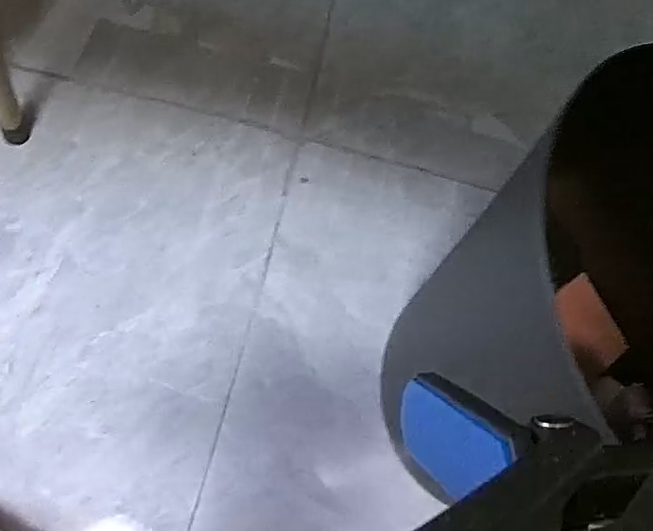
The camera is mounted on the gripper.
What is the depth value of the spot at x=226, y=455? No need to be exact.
I'd say 47 centimetres.
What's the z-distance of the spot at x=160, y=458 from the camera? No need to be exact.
Depth: 46 centimetres.
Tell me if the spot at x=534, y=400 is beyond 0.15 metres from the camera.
yes
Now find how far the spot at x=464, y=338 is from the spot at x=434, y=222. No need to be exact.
I get 24 centimetres.
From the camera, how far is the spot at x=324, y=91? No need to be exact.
Roughly 58 centimetres from the viewpoint.
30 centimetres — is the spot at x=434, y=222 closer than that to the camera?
no
